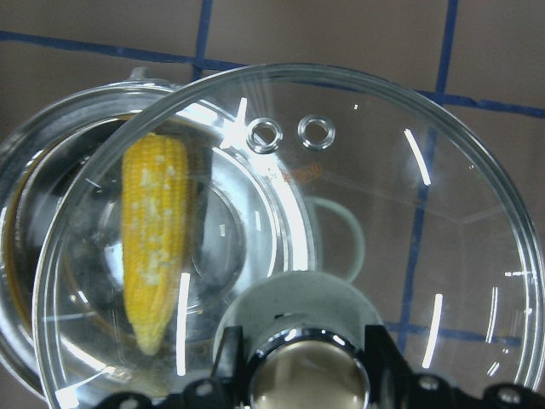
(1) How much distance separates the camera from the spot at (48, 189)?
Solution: about 11.7 inches
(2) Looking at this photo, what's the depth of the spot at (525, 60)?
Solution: about 15.5 inches
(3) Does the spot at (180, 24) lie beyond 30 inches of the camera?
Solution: no
